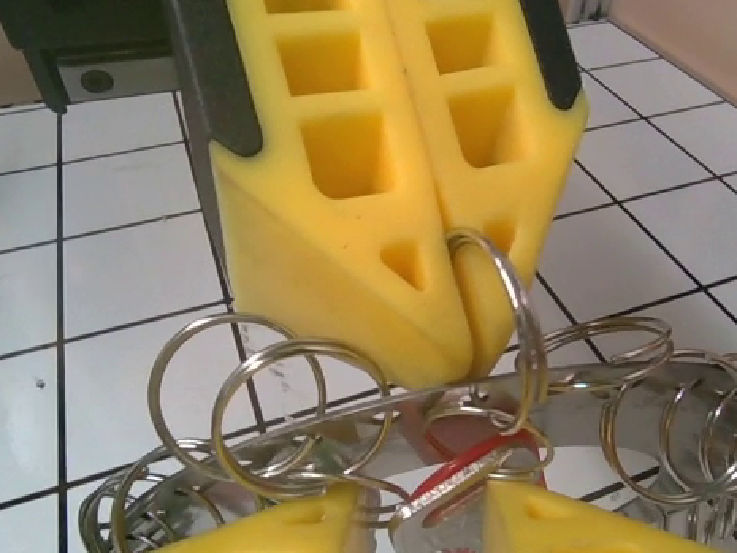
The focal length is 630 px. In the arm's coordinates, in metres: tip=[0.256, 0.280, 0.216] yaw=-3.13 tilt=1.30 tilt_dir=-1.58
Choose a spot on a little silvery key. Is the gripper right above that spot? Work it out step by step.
Little silvery key: pixel (442, 493)
Where the gripper would land: (427, 514)
Gap right in the picture ≈ 0.002 m
Gap up in the picture ≈ 0.001 m
Picture right, in the arm's axes = (cos(yaw), sin(yaw)) = (cos(-3.13), sin(-3.13)) = (-1.000, -0.012)
Picture up, in the arm's axes = (-sin(yaw), cos(yaw)) = (0.012, -1.000)
Move = gap right × picture right + gap up × picture up = 0.002 × (-1.000, -0.012) + 0.001 × (0.012, -1.000) = (-0.002, -0.001) m
Target = tip + move = (0.256, 0.280) + (-0.002, -0.001) = (0.254, 0.279) m
Distance to move = √((-0.002)² + (-0.001)²) = 0.002 m
Lined up (within 0.02 m)? 0.002 < 0.02, so yes
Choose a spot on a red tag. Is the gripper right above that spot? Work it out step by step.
Red tag: pixel (465, 455)
Where the gripper would land: (427, 514)
Gap right in the picture ≈ 0.005 m
Gap up in the picture ≈ 0.005 m
Picture right, in the arm's axes = (cos(yaw), sin(yaw)) = (cos(-3.13), sin(-3.13)) = (-1.000, -0.012)
Picture up, in the arm's axes = (-sin(yaw), cos(yaw)) = (0.012, -1.000)
Move = gap right × picture right + gap up × picture up = 0.005 × (-1.000, -0.012) + 0.005 × (0.012, -1.000) = (-0.005, -0.005) m
Target = tip + move = (0.256, 0.280) + (-0.005, -0.005) = (0.251, 0.275) m
Distance to move = √((-0.005)² + (-0.005)²) = 0.007 m
Lined up (within 0.02 m)? 0.007 < 0.02, so yes
